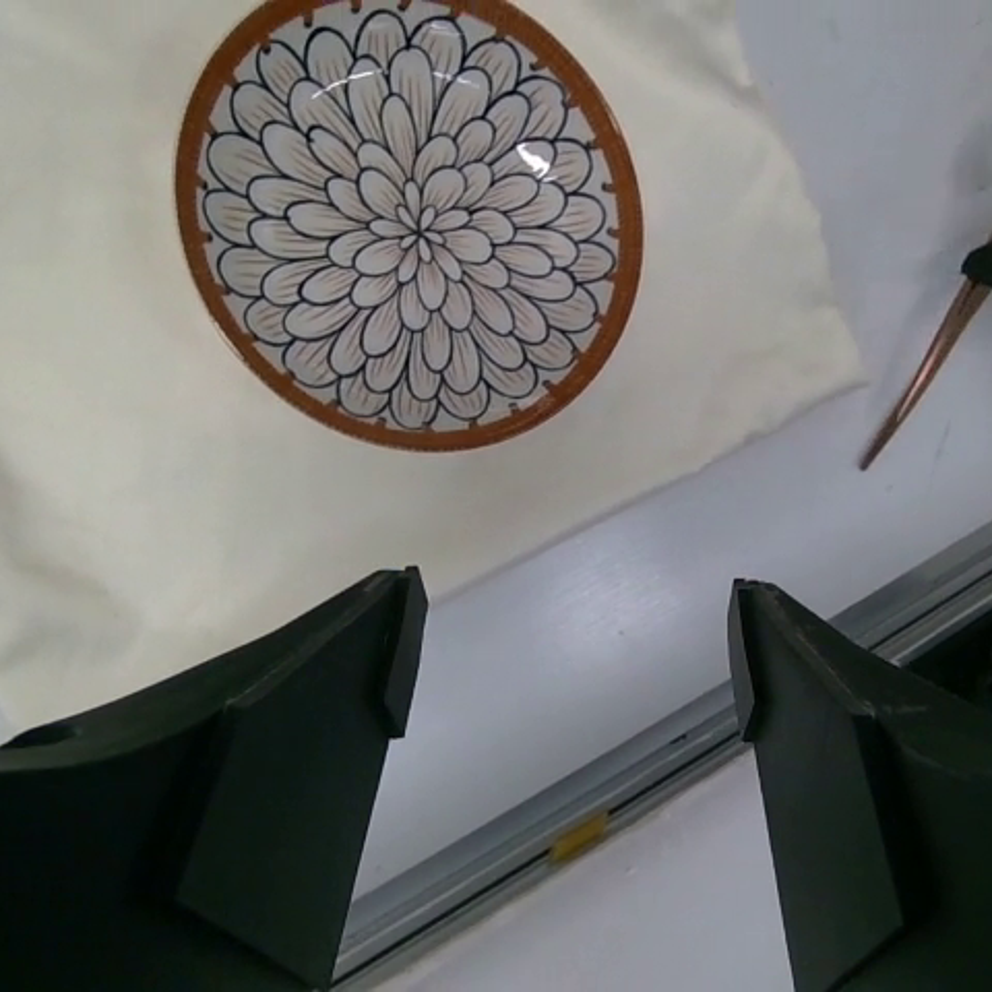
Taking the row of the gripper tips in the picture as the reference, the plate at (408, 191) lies above it.
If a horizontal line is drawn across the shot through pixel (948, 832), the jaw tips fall above it.
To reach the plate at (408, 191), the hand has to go left.
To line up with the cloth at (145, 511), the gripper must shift left.
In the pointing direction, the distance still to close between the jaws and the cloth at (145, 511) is 13.5 cm.
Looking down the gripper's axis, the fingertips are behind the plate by 26.7 cm.
